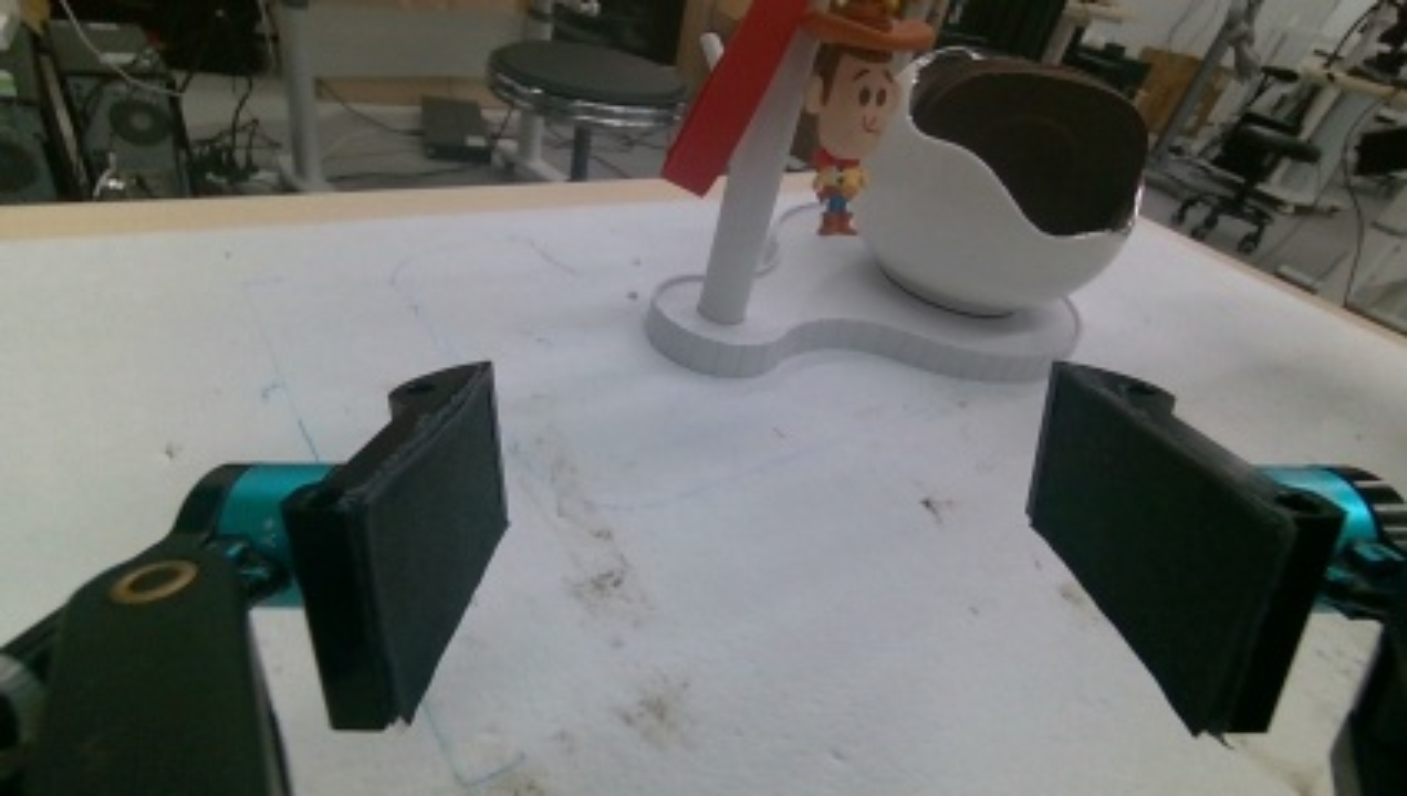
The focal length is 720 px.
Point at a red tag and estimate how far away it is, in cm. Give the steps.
Pixel: (731, 97)
Opposite edges: (710, 77), (758, 102)
Size in pixels = √((758 − 710)² + (102 − 77)²) = 54 px
Actual size ≈ 1.7 cm
Depth = focal length × actual size ÷ size in pixels = 720 × 1.7 ÷ 54 = 22.7 cm
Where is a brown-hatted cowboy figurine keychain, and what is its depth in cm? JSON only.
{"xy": [841, 107], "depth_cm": 22.5}
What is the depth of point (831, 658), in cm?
19.0
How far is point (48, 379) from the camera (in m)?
0.21
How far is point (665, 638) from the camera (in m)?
0.18
